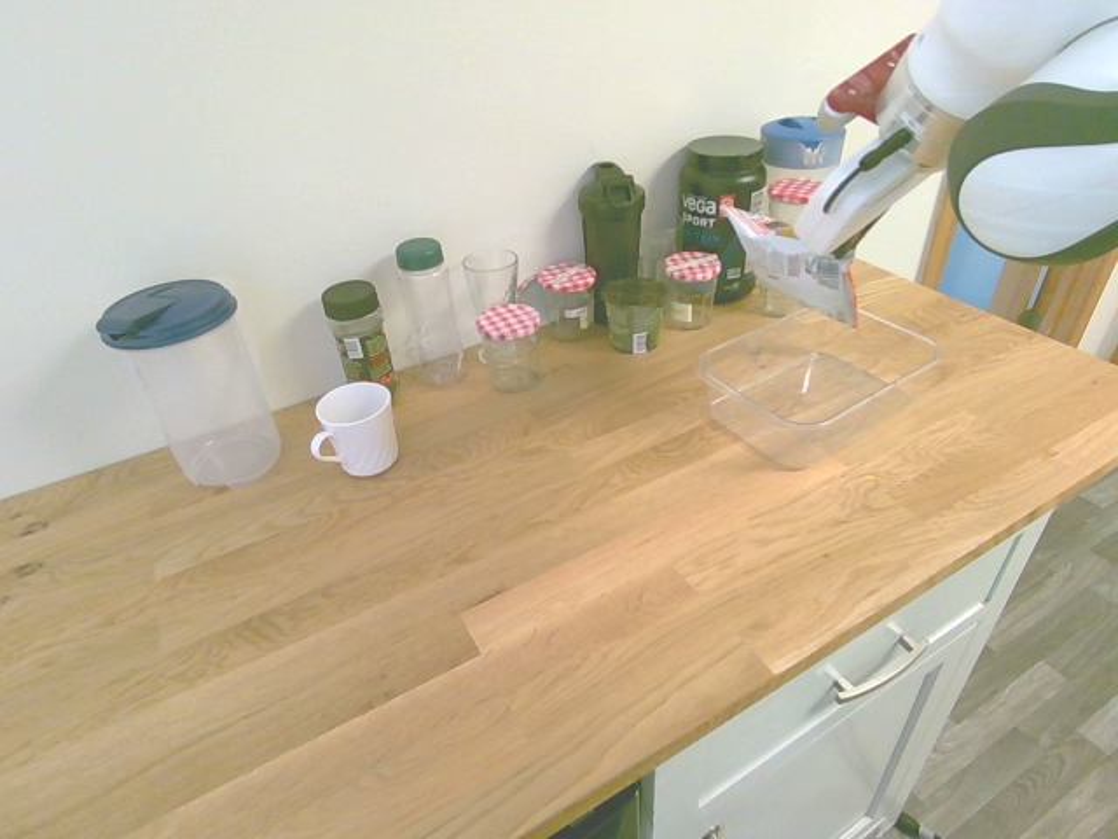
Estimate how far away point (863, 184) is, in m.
0.49
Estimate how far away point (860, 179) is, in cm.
48.1
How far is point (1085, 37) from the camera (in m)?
0.37
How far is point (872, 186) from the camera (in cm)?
48.6
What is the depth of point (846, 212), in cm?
49.7
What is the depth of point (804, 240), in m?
0.54
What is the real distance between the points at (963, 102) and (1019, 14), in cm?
6.2
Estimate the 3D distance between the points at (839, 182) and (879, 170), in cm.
2.9
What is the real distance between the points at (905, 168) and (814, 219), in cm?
6.8
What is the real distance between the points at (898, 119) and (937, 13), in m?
0.07
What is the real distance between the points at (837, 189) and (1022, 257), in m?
0.14
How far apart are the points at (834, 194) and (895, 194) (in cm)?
8.8
